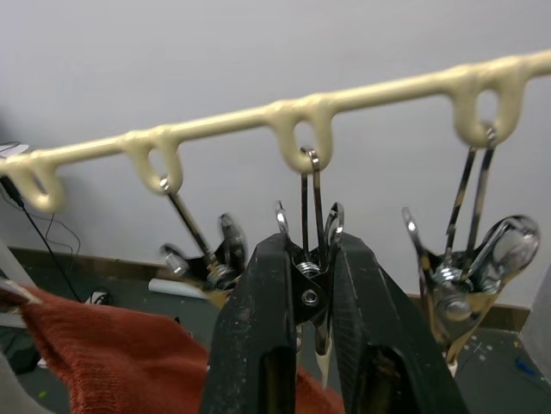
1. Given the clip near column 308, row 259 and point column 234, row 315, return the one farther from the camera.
the clip near column 308, row 259
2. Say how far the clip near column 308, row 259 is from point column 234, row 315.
4.1 cm
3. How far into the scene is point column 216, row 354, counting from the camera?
6.1 cm
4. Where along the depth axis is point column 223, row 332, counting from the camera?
6.4 cm
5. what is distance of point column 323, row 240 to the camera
11.1 cm
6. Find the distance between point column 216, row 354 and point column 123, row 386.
6.9 cm
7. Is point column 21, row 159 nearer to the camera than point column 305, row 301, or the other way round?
point column 305, row 301
